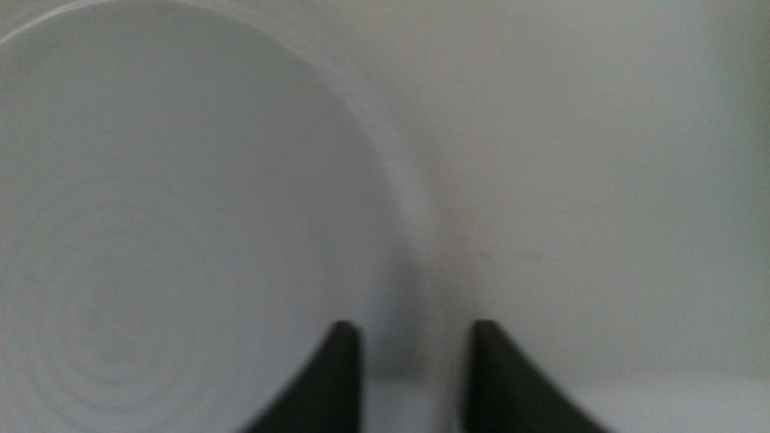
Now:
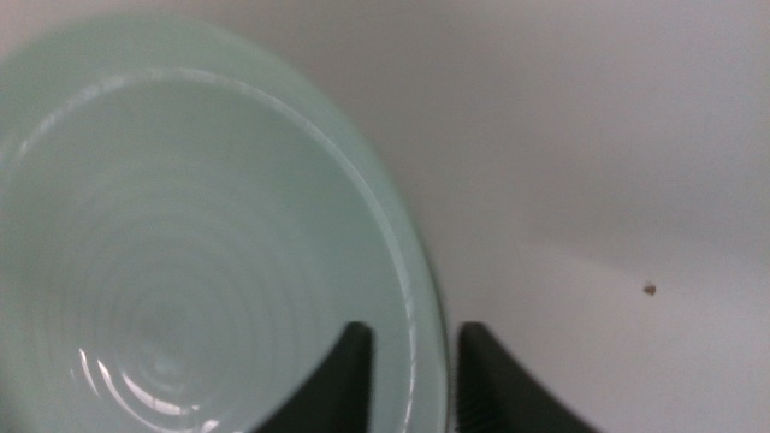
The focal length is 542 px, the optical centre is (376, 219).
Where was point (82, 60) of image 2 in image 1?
out of view
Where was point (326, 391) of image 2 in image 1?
on the gripper
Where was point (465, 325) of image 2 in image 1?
on the gripper
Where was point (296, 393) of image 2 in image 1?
on the gripper
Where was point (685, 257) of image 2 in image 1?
out of view
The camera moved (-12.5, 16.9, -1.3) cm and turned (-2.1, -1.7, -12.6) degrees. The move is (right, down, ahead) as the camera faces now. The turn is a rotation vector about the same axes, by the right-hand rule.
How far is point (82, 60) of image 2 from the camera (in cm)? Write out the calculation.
In image 1: out of view, so can't triangulate
Depth by eye ≈ 20.2 cm
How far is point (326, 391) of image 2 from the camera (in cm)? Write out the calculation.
In image 1: it moves with the camera, so can't triangulate
Depth by eye ≈ 8.6 cm
